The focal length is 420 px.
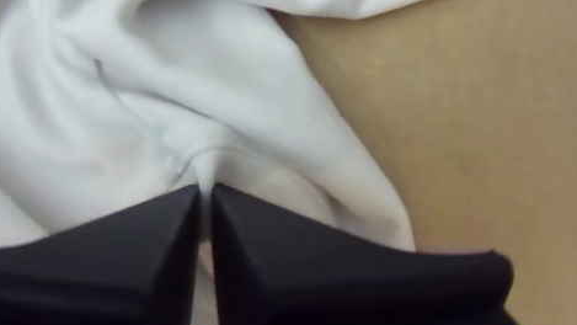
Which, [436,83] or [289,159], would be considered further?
[436,83]

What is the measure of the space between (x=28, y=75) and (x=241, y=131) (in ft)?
0.244

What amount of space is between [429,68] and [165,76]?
3.92 inches

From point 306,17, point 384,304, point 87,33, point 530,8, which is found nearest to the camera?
point 384,304

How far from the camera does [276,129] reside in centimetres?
12.7

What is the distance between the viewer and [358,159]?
5.23 inches

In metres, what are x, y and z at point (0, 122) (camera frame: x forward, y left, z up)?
(0.116, 0.094, 0.010)

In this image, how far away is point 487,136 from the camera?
6.21 inches

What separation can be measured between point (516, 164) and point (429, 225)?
4.9 centimetres

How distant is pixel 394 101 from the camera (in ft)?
0.496

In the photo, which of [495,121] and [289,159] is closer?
[289,159]

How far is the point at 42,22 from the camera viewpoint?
119mm

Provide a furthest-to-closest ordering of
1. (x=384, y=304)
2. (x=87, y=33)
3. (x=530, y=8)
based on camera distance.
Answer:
1. (x=530, y=8)
2. (x=87, y=33)
3. (x=384, y=304)

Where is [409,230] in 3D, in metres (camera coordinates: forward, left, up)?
(0.142, -0.042, -0.024)

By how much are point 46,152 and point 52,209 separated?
1.9cm

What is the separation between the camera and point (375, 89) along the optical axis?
151mm

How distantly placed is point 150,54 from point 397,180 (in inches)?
3.71

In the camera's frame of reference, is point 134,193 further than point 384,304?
Yes

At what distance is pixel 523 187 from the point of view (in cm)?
15.9

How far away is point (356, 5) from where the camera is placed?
0.143 metres

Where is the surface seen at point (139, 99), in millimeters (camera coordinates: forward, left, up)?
(124, 46, 19)

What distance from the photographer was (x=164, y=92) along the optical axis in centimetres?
12.3

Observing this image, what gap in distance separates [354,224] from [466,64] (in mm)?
81
